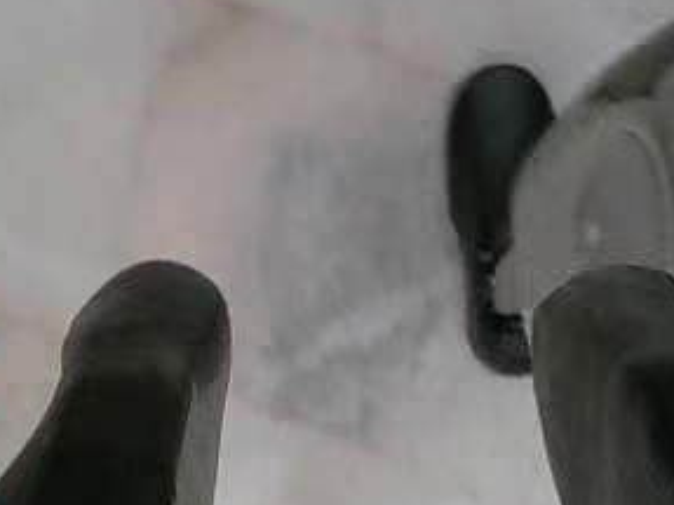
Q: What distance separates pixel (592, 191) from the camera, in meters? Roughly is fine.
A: Its depth is about 0.29 meters.
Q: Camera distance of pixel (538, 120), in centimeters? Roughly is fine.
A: 57 centimeters, roughly.
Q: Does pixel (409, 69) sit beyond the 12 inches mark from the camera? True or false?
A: True.
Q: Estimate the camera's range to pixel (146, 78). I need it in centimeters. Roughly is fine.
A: Roughly 58 centimeters.
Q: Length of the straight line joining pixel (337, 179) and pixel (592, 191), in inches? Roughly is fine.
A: It comes to 13 inches.
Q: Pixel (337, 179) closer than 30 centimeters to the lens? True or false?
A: False.
